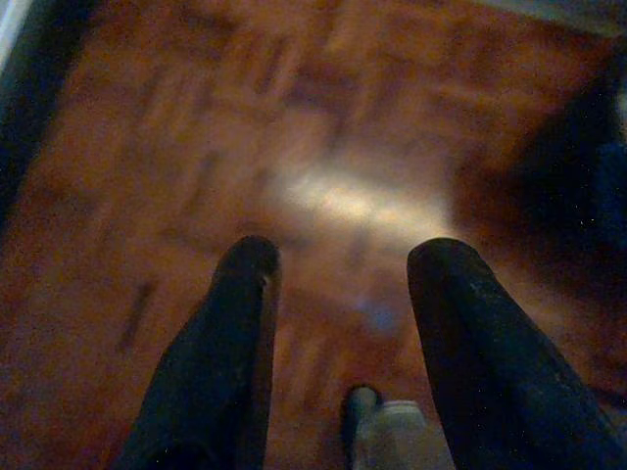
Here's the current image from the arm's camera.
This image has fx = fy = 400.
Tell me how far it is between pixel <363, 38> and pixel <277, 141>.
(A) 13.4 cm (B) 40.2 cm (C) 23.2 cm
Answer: (C) 23.2 cm
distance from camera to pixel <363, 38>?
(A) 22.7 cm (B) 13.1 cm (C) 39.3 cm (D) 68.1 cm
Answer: (D) 68.1 cm
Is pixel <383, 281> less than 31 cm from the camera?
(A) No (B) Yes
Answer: (A) No
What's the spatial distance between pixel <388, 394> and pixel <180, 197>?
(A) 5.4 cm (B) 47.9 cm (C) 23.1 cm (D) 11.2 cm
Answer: (B) 47.9 cm
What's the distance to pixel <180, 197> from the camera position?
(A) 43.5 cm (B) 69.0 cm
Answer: (B) 69.0 cm
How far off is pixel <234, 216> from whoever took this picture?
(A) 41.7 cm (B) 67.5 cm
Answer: (B) 67.5 cm
